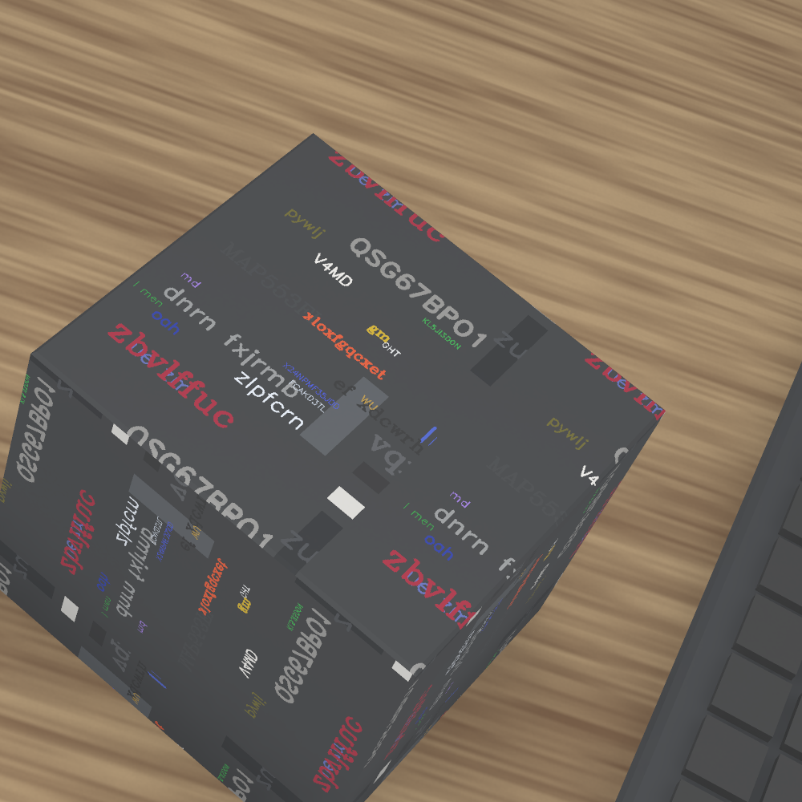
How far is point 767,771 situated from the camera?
1.667 ft

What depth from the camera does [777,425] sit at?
0.578 meters

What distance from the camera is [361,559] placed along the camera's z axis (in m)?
0.423

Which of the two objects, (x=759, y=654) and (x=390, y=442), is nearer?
(x=390, y=442)

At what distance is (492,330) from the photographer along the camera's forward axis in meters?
0.464

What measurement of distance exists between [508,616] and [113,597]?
0.085 metres

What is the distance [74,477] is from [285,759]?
74mm

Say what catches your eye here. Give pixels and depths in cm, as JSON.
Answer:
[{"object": "box", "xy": [305, 479], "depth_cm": 43.0}]

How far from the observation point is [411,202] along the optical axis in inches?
23.54

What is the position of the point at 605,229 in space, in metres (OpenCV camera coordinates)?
(0.057, -0.047, 0.611)

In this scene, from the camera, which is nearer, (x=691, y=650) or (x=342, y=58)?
(x=691, y=650)

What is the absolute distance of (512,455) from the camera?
1.464ft

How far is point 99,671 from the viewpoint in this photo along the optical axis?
49.0cm

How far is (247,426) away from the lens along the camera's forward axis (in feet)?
1.421

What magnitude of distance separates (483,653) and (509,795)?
0.123 feet

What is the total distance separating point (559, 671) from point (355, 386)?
11.4 cm

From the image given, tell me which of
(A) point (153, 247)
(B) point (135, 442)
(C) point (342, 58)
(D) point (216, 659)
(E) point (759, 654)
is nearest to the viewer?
(B) point (135, 442)

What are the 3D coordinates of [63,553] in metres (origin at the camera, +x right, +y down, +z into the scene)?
(-0.072, 0.033, 0.469)
